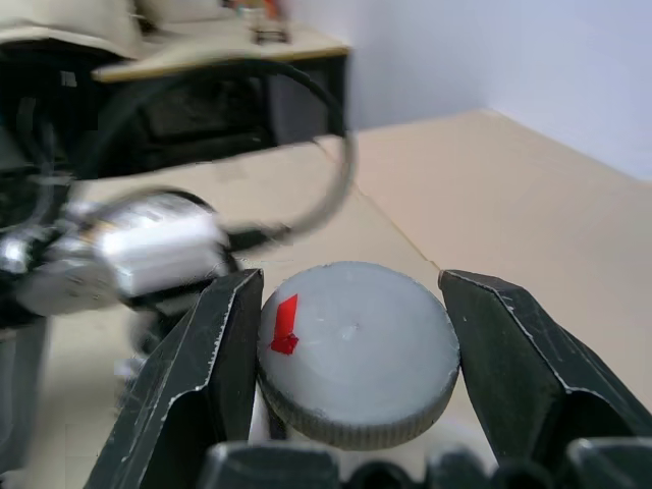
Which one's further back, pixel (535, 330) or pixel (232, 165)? pixel (232, 165)
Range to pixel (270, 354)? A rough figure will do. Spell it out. nine centimetres
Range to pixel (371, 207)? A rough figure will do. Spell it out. fifty-four centimetres
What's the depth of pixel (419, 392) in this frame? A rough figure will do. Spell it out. eight centimetres
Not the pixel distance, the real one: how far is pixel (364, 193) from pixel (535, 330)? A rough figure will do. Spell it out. fifty-one centimetres
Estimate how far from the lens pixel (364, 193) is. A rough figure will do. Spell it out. fifty-seven centimetres
